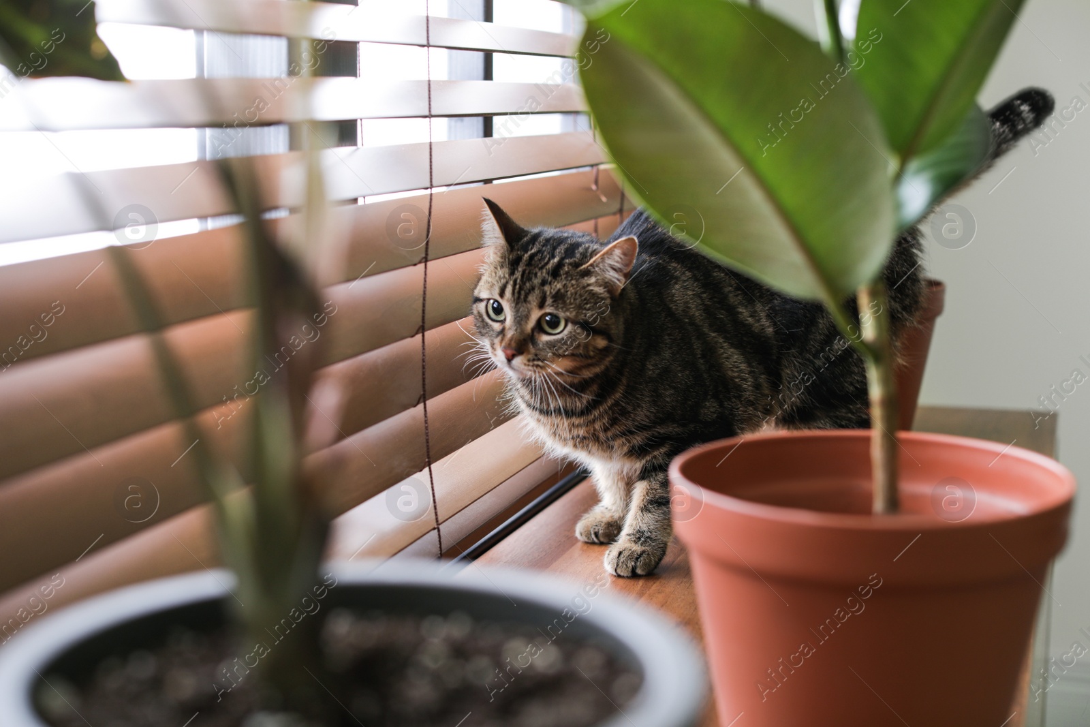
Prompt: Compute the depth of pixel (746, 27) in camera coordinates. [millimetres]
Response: It's roughly 562 millimetres from the lens.

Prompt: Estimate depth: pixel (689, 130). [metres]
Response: About 0.573 metres from the camera.

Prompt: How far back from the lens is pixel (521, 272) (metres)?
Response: I'd estimate 0.990 metres.

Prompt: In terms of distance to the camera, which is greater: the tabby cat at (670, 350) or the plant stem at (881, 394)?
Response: The farther one is the tabby cat.

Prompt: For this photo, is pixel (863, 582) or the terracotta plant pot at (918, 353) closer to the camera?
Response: It's pixel (863, 582).

